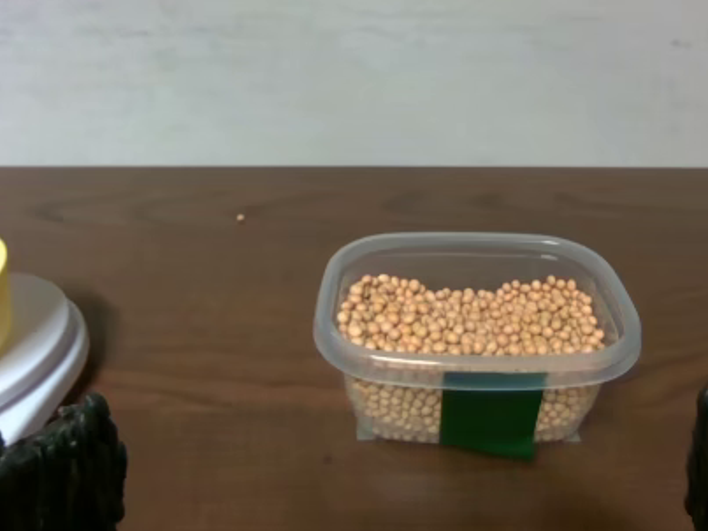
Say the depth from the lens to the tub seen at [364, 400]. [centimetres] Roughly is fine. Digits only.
28
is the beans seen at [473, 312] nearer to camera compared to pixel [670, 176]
yes
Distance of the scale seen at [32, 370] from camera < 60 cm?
yes
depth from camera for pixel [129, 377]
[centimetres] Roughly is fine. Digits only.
36
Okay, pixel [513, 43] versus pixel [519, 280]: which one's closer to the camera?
pixel [519, 280]
